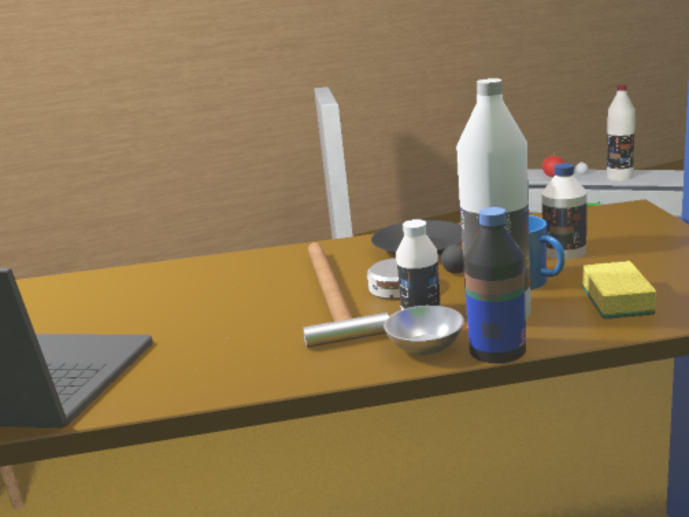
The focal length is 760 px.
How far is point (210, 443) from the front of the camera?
87.29 inches

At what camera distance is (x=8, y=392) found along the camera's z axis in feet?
2.85

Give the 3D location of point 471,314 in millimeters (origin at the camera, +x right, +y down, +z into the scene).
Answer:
(152, 67, 894)

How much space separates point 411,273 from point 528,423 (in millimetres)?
1262

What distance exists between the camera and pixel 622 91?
242.8 centimetres

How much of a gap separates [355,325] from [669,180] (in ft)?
6.06

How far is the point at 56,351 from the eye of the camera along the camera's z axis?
104.2 centimetres

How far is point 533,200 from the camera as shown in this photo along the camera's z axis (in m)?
2.57

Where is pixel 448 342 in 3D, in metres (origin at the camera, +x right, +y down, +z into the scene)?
(0.127, 0.101, 0.914)

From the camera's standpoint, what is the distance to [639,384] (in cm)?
221.7

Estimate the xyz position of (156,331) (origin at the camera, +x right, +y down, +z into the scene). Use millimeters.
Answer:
(-258, 101, 1097)

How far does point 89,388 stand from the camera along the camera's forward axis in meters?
0.93

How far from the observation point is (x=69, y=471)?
218.0cm

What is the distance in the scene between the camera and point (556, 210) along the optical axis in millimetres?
1154
